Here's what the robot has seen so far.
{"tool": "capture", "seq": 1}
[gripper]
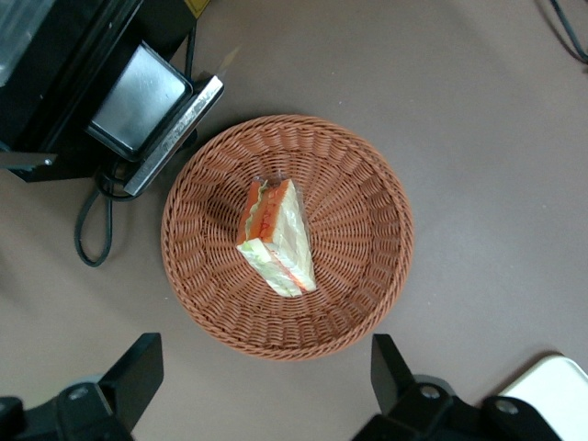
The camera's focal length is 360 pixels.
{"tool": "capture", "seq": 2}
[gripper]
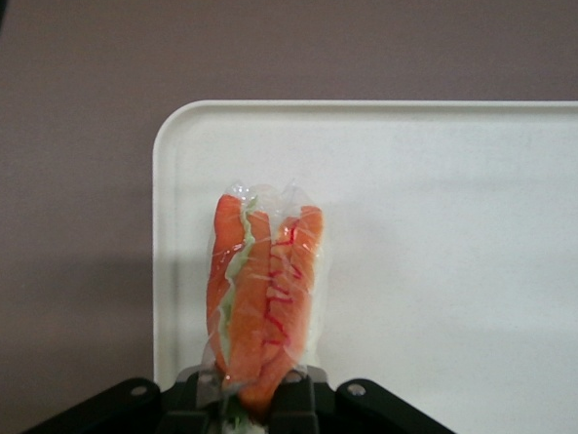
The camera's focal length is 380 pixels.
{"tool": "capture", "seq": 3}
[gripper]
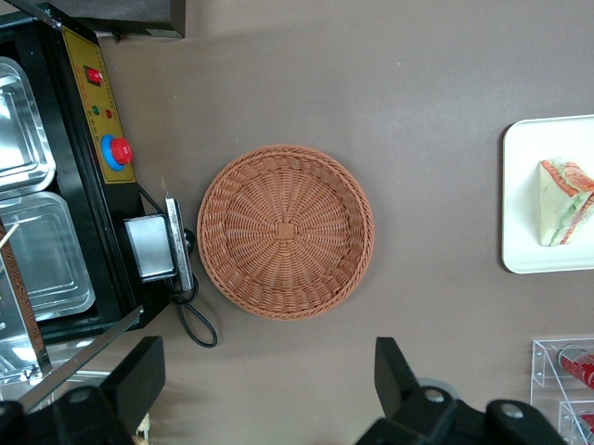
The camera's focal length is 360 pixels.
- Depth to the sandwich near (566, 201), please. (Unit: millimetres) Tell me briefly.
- About 549 millimetres from the camera.
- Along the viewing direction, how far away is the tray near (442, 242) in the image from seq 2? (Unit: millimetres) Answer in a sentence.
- I'd say 238 millimetres.
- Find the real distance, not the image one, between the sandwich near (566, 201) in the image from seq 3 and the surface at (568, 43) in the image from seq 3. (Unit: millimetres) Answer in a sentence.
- That's roughly 260 millimetres.
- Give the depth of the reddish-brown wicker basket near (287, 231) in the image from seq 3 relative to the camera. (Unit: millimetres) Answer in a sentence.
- Its depth is about 629 millimetres.
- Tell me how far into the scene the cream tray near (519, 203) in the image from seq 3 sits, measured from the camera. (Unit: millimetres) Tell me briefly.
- Roughly 621 millimetres from the viewpoint.
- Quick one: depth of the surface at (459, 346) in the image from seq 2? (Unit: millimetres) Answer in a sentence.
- That's 237 millimetres.
